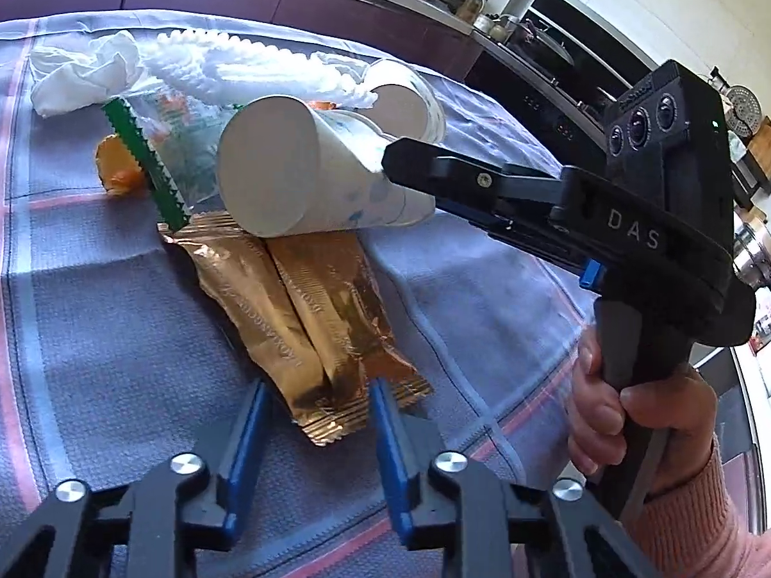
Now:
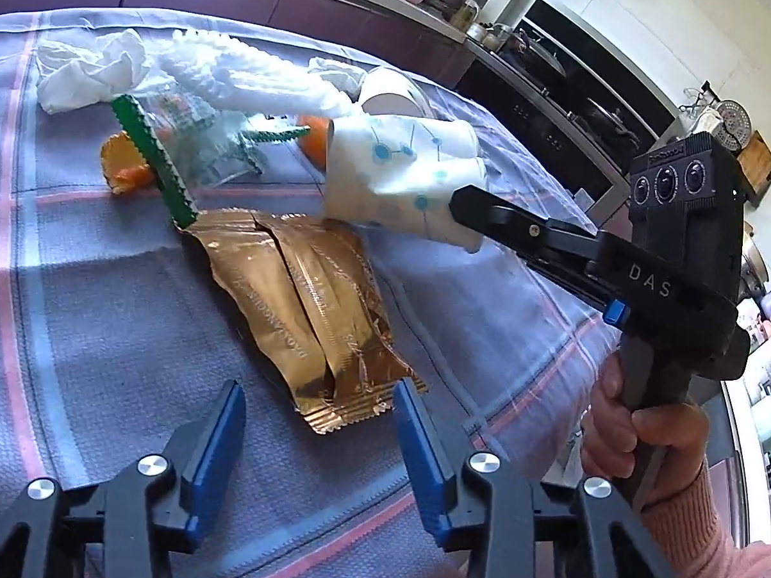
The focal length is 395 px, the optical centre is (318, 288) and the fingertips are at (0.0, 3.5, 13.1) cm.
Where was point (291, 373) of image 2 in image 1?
[286, 383]
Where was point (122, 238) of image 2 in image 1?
[114, 241]
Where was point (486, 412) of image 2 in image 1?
[496, 413]
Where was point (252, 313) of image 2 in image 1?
[243, 321]
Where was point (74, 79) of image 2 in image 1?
[67, 82]
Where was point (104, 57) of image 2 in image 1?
[98, 60]
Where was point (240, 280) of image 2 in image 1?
[229, 288]
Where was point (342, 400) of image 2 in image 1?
[342, 407]
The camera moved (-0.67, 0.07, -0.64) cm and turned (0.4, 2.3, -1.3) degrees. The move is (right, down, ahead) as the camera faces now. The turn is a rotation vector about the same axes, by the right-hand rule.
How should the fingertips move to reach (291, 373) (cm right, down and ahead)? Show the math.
In image 1: (286, 383)
Lens distortion: small
Without the rotation = (286, 383) rotated by (-0.4, -2.3, 1.3) degrees = (268, 385)
Parallax in x = 268 − 291 = -23 px
Pixels from centre = 268 − 318 = -50 px
Depth = (focal length × move right − pixels from centre × move ahead) / parallax = (395 × (-0.67) − (-50) × (-0.64)) / (-23) = (-264.65 − 32) / (-23) = -296.65 / (-23) = 12.9 cm
Right of the camera = (x − centre x) × depth / focal length = (291 − 318) × 12.9 / 395 = -0.9 cm
Down from the camera = (y − centre y) × depth / focal length = (373 − 288) × 12.9 / 395 = 2.8 cm
Offset = (right, down, depth) − fingertips = (-0.9, 2.8, 12.9) − (0.0, 3.5, 13.1) = (-0.9, -0.7, -0.2) cm
Between the fingers? yes
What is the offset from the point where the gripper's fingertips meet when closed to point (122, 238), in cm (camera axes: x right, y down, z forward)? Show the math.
In image 1: (114, 241)
Lens distortion: too large to triangulate
Estimated depth ≈ 14.1 cm
Right of the camera ≈ -7.7 cm
Down from the camera ≈ -2.0 cm
Offset = (right, down, depth) − fingertips = (-7.7, -2.0, 14.1) − (0.0, 3.5, 13.1) = (-7.7, -5.5, 1.0) cm
Between the fingers? no
